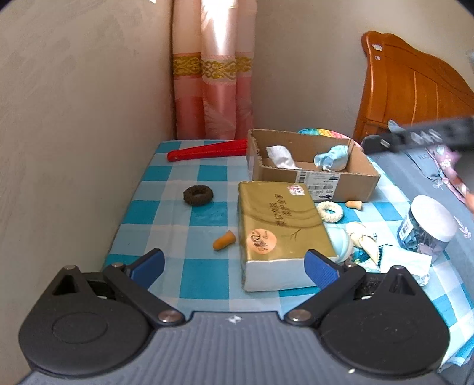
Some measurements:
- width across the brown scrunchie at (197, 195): 4.8 cm.
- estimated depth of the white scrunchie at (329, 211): 34.0 cm.
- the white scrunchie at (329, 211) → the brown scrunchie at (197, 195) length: 21.7 cm.
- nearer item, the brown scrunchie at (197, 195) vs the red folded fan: The brown scrunchie.
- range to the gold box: 23.9 cm.
